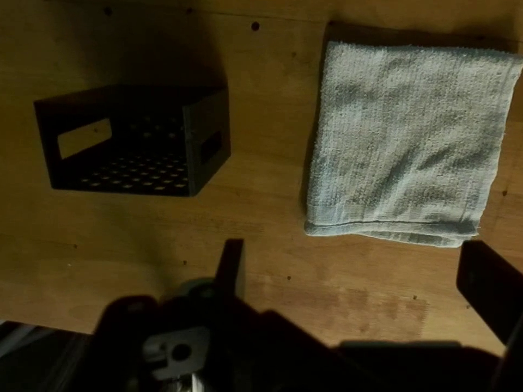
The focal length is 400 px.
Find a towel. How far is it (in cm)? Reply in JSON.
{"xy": [407, 144], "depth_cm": 43.1}
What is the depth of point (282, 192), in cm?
47.8
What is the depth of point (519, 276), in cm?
12.8
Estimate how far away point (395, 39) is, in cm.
39.9
